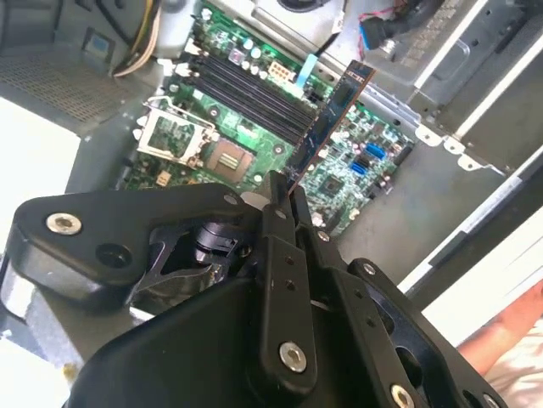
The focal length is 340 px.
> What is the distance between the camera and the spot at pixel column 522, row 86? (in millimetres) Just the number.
256
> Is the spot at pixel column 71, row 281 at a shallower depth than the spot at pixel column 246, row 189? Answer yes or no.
yes
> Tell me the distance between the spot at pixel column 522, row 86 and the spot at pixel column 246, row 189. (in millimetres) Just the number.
260
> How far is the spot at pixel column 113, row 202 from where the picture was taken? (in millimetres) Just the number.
83
